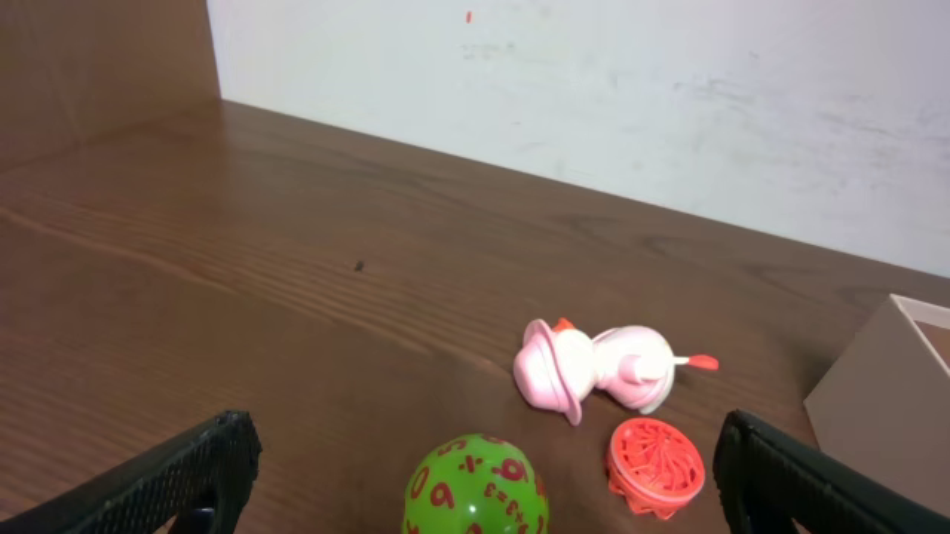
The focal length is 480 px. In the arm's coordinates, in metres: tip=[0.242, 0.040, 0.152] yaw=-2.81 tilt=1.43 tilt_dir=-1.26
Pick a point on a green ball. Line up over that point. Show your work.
Green ball: at (477, 494)
Spot straight below the gripper: below the picture
Offset right in the picture ≈ 0.016 m
Offset up in the picture ≈ 0.049 m
Picture right, in the arm's axes = (cos(yaw), sin(yaw)) = (cos(-2.81), sin(-2.81)) = (-0.946, -0.326)
Picture up, in the arm's axes = (-sin(yaw), cos(yaw)) = (0.326, -0.946)
Move = offset right × picture right + offset up × picture up = 0.016 × (-0.946, -0.326) + 0.049 × (0.326, -0.946) = (0.001, -0.052) m
Goal = tip + move = (0.242, 0.040) + (0.001, -0.052) = (0.243, -0.012) m
Distance to move = √(0.001² + (-0.052)²) = 0.052 m
Lined up before the move (within 0.02 m)? 0.052 ≥ 0.02, so no
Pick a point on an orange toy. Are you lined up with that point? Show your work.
Orange toy: at (655, 462)
Spot straight below the gripper: below the picture
Offset right in the picture ≈ 0.121 m
Offset up in the picture ≈ 0.100 m
Picture right, in the arm's axes = (cos(yaw), sin(yaw)) = (cos(-2.81), sin(-2.81)) = (-0.946, -0.326)
Picture up, in the arm's axes = (-sin(yaw), cos(yaw)) = (0.326, -0.946)
Move = offset right × picture right + offset up × picture up = 0.121 × (-0.946, -0.326) + 0.100 × (0.326, -0.946) = (-0.082, -0.134) m
Goal = tip + move = (0.242, 0.040) + (-0.082, -0.134) = (0.160, -0.094) m
Distance to move = √((-0.082)² + (-0.134)²) = 0.157 m
Lined up (within 0.02 m)? 0.157 ≥ 0.02, so no
